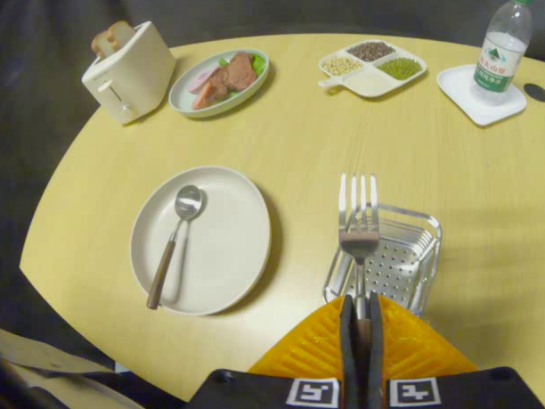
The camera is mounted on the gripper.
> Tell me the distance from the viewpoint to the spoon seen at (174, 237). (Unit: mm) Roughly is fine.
The spoon seen at (174, 237) sits about 366 mm away.
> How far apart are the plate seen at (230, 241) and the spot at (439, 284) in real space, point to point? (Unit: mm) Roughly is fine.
Somewhere around 254 mm.
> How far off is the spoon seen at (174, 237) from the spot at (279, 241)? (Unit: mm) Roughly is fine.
That's roughly 138 mm.
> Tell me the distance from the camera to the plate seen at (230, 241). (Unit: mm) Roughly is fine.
Maybe 365 mm.
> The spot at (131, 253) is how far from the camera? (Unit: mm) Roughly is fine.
It's 366 mm away.
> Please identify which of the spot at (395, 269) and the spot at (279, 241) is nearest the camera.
The spot at (395, 269), by the look of it.
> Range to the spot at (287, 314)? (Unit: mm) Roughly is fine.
I'd estimate 310 mm.
